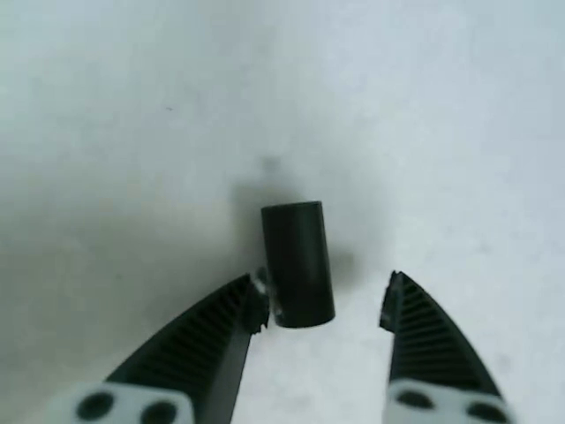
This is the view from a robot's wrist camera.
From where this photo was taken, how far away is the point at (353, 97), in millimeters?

149 mm.

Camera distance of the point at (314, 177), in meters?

0.147 m.

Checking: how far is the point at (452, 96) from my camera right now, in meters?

The depth is 0.160 m.

